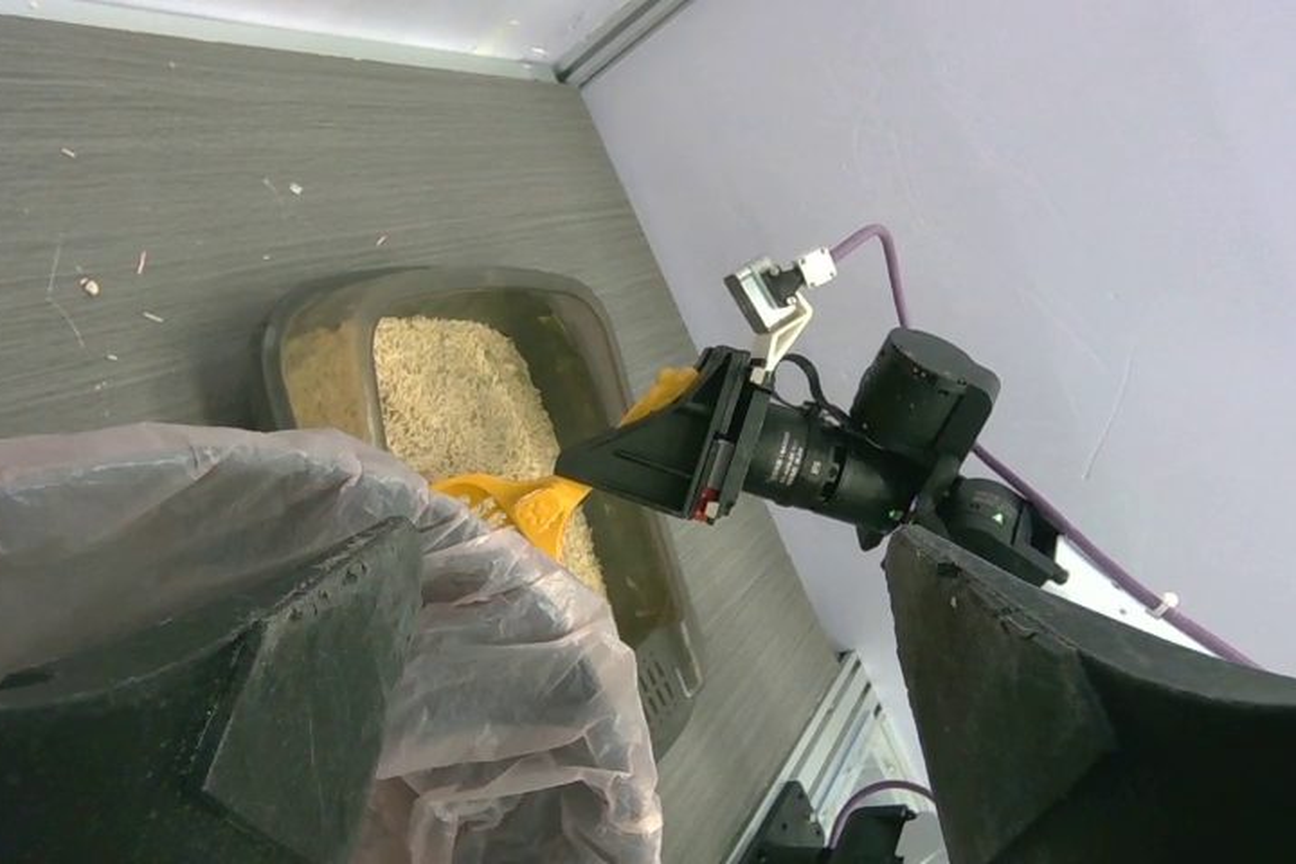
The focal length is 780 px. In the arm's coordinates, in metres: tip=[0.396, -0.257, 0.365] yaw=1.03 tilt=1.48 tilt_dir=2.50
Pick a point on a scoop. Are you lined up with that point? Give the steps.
Scoop: at (533, 504)
Going straight down, the gripper lands at: (90, 748)
Error right in the image: about 0.144 m
Error up in the image: about 0.138 m
Image right, in the arm's axes = (cos(yaw), sin(yaw)) = (cos(1.03), sin(1.03)) = (0.515, 0.857)
Image up, in the arm's axes = (-sin(yaw), cos(yaw)) = (-0.857, 0.515)
Move = error right * image right + error up * image up = 0.144 * (0.515, 0.857) + 0.138 * (-0.857, 0.515) = (-0.044, 0.194) m
Target = tip + move = (0.396, -0.257) + (-0.044, 0.194) = (0.352, -0.063) m
Length of the move = sqrt((-0.044)^2 + 0.194^2) = 0.199 m
Lined up (within 0.02 m)? 0.199 >= 0.02, so no
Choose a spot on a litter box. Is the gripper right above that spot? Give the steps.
Litter box: at (539, 306)
Going straight down, the gripper lands at: (90, 748)
Error right in the image: about 0.162 m
Error up in the image: about 0.321 m
Image right, in the arm's axes = (cos(yaw), sin(yaw)) = (cos(1.03), sin(1.03)) = (0.515, 0.857)
Image up, in the arm's axes = (-sin(yaw), cos(yaw)) = (-0.857, 0.515)
Move = error right * image right + error up * image up = 0.162 * (0.515, 0.857) + 0.321 * (-0.857, 0.515) = (-0.192, 0.304) m
Target = tip + move = (0.396, -0.257) + (-0.192, 0.304) = (0.204, 0.047) m
Length of the move = sqrt((-0.192)^2 + 0.304^2) = 0.360 m
Lined up (within 0.02 m)? 0.360 >= 0.02, so no
